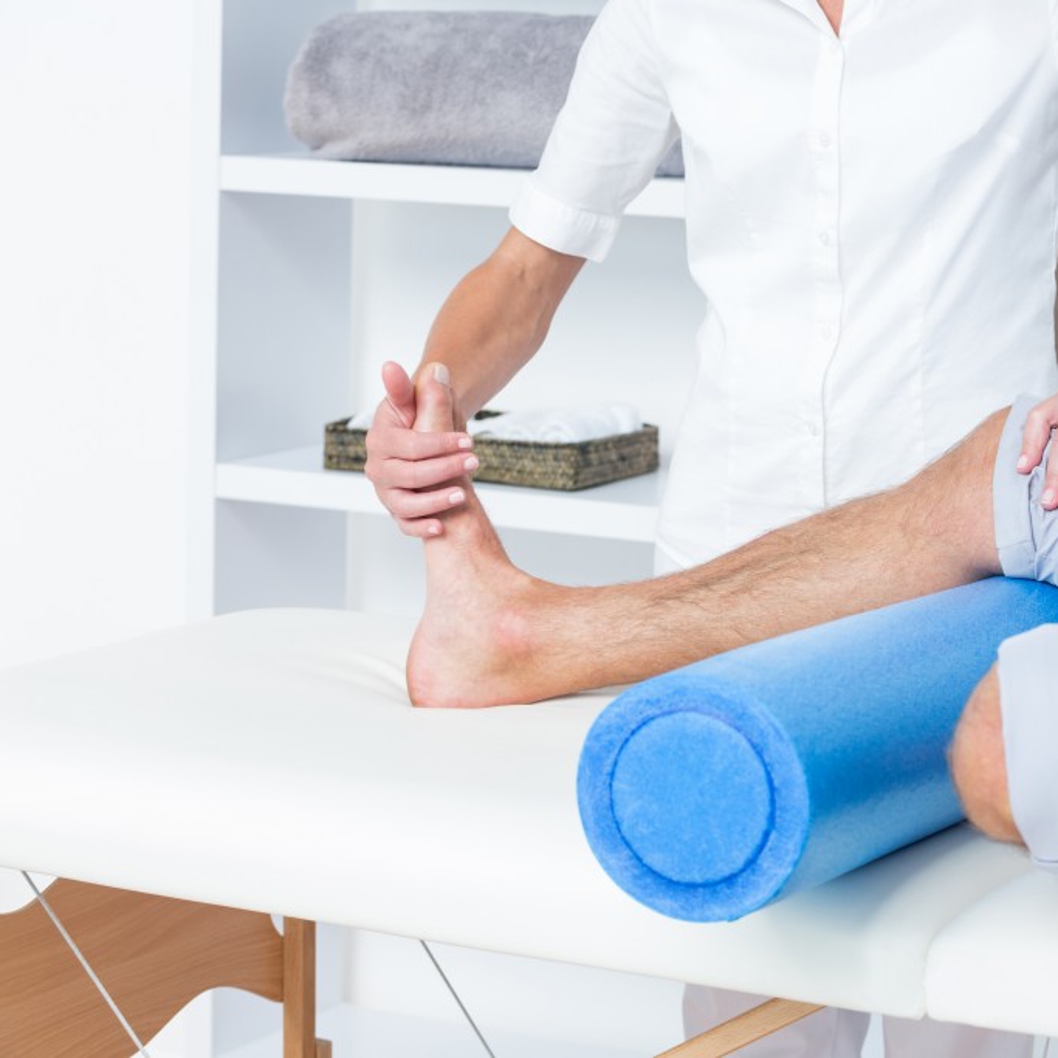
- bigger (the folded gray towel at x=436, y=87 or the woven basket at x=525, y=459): The folded gray towel.
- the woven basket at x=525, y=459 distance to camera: 3.0 m.
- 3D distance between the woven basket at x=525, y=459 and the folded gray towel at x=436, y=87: 0.4 m.
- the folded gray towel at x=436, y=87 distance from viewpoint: 2.9 m.
